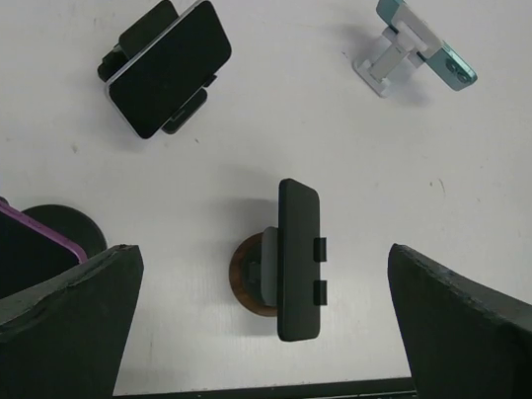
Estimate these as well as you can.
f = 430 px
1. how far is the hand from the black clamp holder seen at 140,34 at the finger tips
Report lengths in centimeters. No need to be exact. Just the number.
32
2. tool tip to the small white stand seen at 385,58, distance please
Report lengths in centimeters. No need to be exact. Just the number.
44
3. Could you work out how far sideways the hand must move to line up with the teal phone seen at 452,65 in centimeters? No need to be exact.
right 21
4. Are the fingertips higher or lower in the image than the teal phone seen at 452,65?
lower
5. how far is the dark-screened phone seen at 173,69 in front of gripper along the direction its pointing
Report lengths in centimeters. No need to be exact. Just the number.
29
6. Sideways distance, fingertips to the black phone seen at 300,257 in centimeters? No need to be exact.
right 3
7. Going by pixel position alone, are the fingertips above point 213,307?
yes
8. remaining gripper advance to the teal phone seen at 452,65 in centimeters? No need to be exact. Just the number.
34
